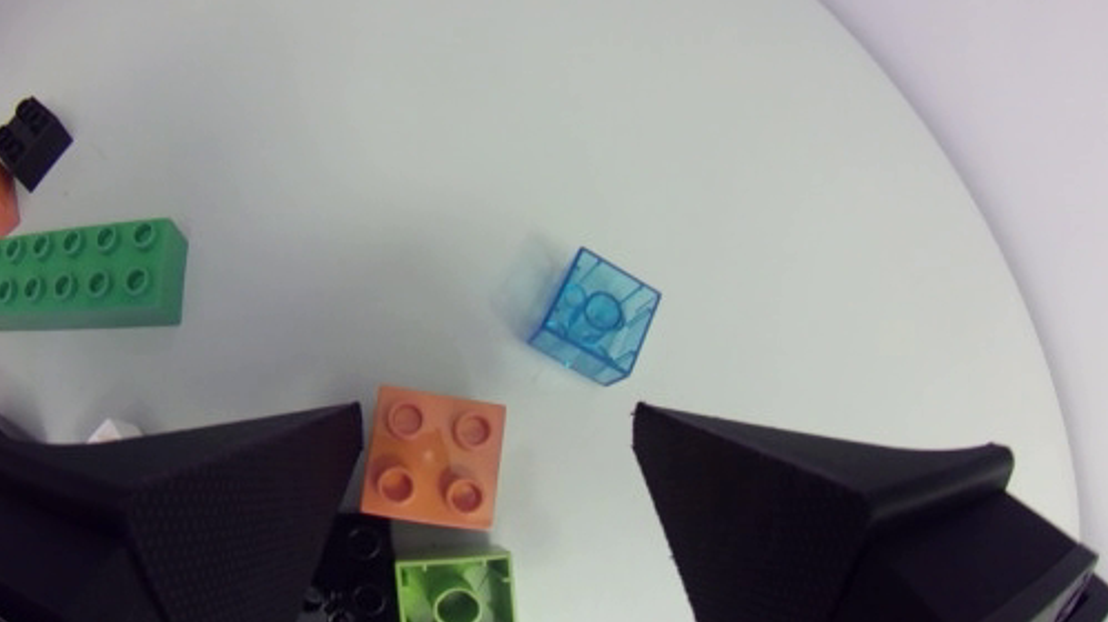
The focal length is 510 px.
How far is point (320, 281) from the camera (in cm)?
16.2
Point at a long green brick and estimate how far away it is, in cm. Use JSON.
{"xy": [81, 274], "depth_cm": 12.4}
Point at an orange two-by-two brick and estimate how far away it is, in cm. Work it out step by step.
Pixel: (434, 456)
Endpoints: (367, 449), (499, 468)
Apparent size = sqrt((499 - 367)**2 + (468 - 449)**2) = 133 px
True size ~ 3.1 cm
Depth = focal length * true size / apparent size = 510 * 3.1 / 133 = 11.9 cm
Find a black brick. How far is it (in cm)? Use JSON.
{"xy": [347, 607], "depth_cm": 10.9}
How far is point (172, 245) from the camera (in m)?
0.140
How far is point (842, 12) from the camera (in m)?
0.337
